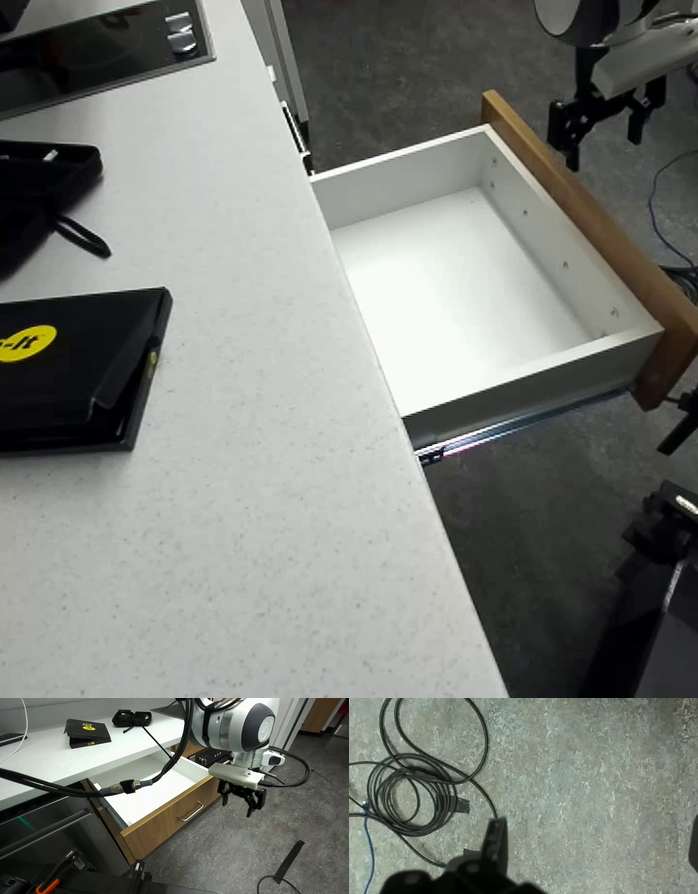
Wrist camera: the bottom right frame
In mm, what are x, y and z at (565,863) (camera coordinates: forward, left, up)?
(977, -117, -189)

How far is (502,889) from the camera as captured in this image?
10.1 cm

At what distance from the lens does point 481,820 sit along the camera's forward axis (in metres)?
0.995

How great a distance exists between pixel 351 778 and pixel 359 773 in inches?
1.25

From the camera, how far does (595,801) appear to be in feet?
3.018

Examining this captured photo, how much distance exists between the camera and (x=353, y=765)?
40.39 inches

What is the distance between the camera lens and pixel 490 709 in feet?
3.002

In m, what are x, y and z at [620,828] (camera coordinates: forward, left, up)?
(0.924, -0.257, -0.085)

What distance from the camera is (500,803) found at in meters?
0.971

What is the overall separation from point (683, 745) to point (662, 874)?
0.345m

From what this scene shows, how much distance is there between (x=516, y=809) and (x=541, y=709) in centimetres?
27.8

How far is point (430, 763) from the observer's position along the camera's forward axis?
98.1 centimetres

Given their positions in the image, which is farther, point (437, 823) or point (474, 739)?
point (437, 823)

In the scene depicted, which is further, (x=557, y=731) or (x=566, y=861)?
(x=566, y=861)

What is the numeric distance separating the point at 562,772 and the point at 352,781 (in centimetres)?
61.6

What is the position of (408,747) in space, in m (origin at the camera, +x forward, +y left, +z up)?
(0.983, 0.323, 0.136)

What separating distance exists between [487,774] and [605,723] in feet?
1.125

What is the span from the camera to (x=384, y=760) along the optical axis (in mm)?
1005

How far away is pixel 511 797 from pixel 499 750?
5.18 inches

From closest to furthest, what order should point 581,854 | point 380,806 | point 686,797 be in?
1. point 686,797
2. point 581,854
3. point 380,806

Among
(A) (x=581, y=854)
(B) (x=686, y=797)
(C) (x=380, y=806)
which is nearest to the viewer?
(B) (x=686, y=797)

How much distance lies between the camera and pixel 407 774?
3.275 ft

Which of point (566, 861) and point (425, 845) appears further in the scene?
point (425, 845)
